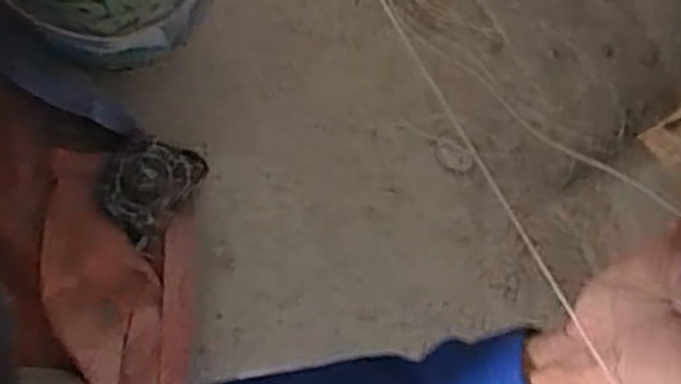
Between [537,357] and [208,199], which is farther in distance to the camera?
[208,199]

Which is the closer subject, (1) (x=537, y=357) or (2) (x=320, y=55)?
(1) (x=537, y=357)

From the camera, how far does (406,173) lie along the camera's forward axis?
69.6cm

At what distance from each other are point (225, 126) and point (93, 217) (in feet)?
0.431

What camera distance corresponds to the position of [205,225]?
67.3 cm

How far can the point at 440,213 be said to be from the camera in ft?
2.304

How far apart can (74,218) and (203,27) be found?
19.7cm

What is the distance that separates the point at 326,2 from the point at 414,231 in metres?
0.212

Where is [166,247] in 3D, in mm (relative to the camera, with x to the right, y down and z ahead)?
(-141, 44, 662)

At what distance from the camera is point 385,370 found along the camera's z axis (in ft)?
1.083

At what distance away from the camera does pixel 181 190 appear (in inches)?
25.17

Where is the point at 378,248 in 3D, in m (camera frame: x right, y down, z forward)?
(0.031, 0.046, 0.692)

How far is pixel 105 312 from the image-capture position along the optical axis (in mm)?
634

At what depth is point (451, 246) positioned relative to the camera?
0.703 meters

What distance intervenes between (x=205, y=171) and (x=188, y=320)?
0.388ft

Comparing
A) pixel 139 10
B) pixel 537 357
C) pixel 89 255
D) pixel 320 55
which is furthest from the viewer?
pixel 320 55

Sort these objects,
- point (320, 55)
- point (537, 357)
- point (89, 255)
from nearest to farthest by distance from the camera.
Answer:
point (537, 357) < point (89, 255) < point (320, 55)

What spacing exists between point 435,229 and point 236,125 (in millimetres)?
189

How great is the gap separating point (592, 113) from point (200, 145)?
0.332 meters

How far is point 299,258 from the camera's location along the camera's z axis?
682mm

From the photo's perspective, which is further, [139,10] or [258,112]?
[258,112]

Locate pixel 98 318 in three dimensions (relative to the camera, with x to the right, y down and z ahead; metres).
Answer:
(-0.187, 0.097, 0.631)

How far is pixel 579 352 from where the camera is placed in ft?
0.961
